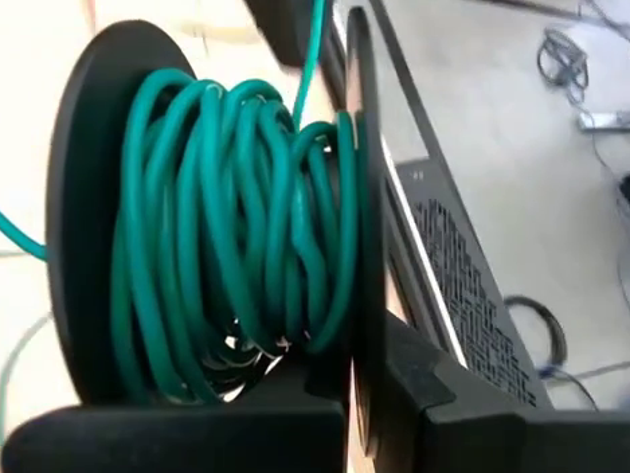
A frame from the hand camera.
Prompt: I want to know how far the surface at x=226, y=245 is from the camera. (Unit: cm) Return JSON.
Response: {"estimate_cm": 7.7}

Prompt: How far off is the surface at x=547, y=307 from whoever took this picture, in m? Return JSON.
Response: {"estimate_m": 1.545}

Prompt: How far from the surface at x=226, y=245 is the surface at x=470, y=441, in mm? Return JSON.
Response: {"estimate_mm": 49}

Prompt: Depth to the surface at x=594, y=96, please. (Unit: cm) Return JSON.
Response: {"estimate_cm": 224.6}

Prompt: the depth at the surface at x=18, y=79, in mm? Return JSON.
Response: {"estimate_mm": 277}

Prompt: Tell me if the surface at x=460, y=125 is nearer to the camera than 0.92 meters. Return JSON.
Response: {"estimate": false}

